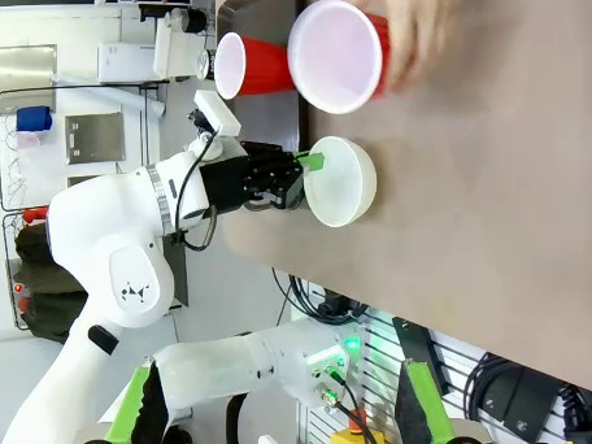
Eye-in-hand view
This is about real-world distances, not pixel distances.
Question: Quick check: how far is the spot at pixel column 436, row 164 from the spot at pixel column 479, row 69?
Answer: 0.116 m

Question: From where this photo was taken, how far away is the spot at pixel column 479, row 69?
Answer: 0.438 m

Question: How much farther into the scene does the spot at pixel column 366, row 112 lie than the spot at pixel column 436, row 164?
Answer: 0.083 m

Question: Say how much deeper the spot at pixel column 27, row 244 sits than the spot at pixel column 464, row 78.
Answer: 2.791 m

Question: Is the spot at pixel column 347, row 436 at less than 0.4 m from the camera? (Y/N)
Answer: N

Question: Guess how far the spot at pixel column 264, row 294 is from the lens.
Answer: 2.592 m

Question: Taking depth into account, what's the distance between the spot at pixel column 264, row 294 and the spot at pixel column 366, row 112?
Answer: 2.093 m

